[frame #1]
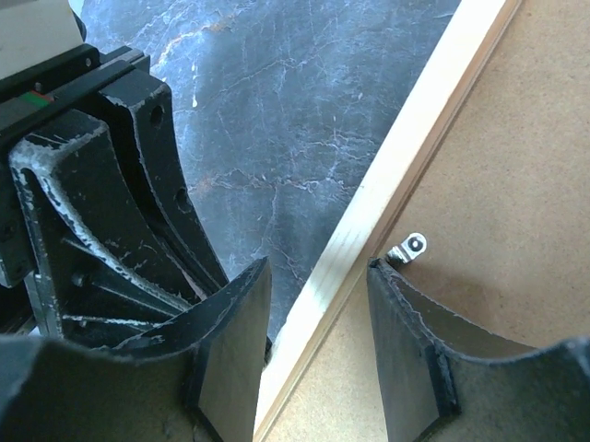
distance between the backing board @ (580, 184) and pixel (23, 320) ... 8 inches
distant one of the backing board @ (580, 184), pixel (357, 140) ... pixel (357, 140)
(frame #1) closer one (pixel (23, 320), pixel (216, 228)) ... pixel (23, 320)
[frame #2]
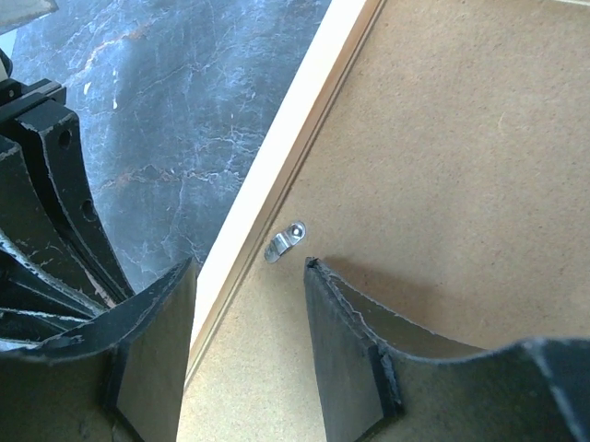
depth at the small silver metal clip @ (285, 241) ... 7 inches
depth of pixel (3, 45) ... 16 inches
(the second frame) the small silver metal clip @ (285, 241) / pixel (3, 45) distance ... 17 inches
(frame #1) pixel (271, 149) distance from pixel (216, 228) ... 2 inches
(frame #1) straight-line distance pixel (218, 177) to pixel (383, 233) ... 5 inches
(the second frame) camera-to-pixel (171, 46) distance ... 9 inches
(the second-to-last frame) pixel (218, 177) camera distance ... 9 inches
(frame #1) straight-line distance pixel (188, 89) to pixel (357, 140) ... 6 inches
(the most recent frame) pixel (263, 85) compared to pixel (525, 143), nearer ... pixel (525, 143)
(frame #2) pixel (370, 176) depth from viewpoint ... 6 inches
